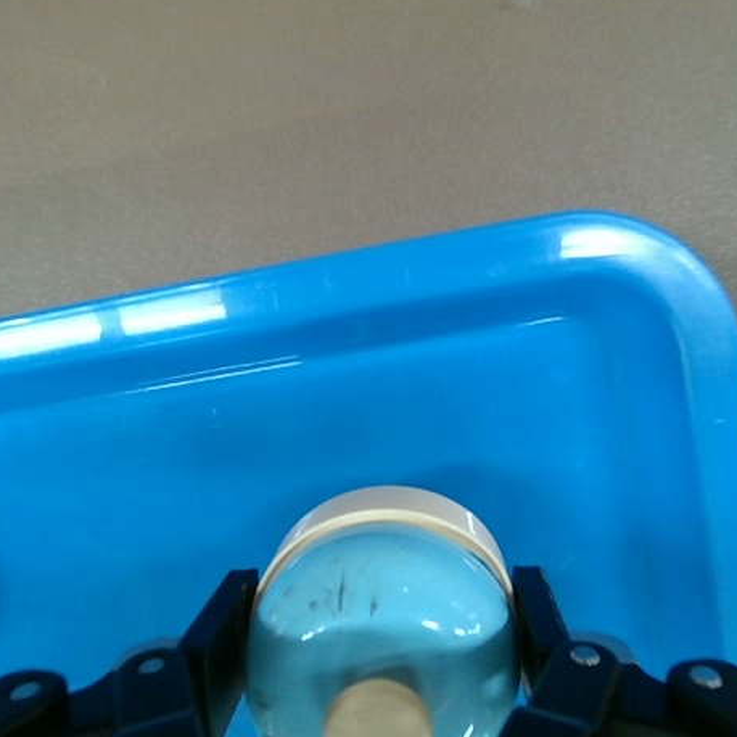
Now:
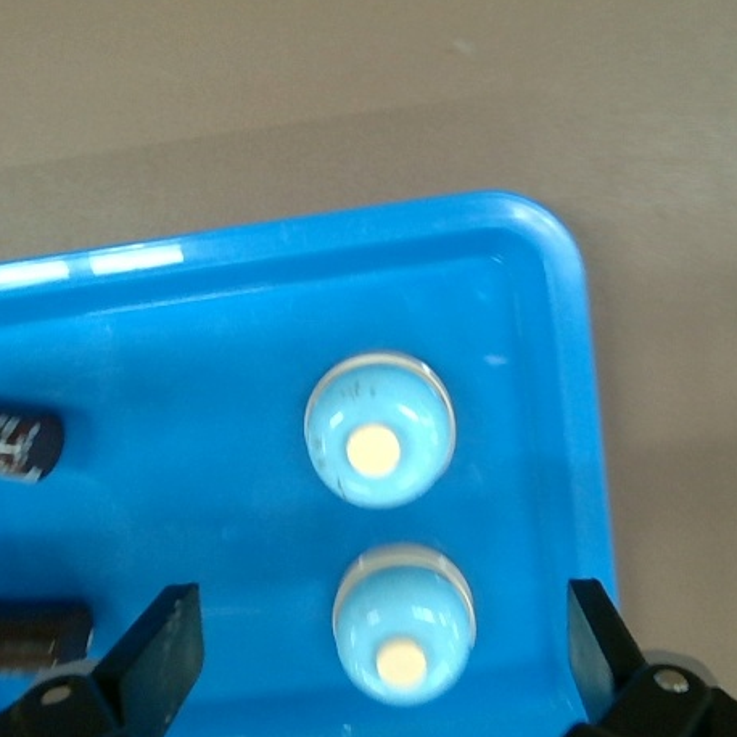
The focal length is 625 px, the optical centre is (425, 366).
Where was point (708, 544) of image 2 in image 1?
out of view
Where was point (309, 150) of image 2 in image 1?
[294, 167]
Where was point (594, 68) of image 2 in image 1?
[730, 16]
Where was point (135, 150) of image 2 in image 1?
[49, 180]
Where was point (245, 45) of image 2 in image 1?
[198, 21]
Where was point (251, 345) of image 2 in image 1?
[215, 458]
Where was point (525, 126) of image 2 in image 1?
[622, 112]
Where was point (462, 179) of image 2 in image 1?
[526, 199]
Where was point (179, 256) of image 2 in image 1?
[84, 335]
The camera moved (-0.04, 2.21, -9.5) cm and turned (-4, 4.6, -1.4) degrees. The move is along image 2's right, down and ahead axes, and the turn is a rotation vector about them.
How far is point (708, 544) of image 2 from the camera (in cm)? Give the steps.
In image 1: out of view, so can't triangulate
Depth ≈ 28.6 cm
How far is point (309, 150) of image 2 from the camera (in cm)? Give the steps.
In image 1: (294, 167)
Lens distortion: small
Corrected for the turn = (294, 167) rotated by (4, -4.6, 1.4) degrees = (242, 109)
Shift in x = 242 − 309 = -67 px
Pixels from centre = 242 − 425 = -183 px
Depth = (focal length × move right − pixels from centre × move ahead) ÷ shift = (625 × (-0.04) − (-183) × (-9.5)) ÷ (-67) = (-25 − 1738.5) ÷ (-67) = -1763.5 ÷ (-67) = 26.3 cm
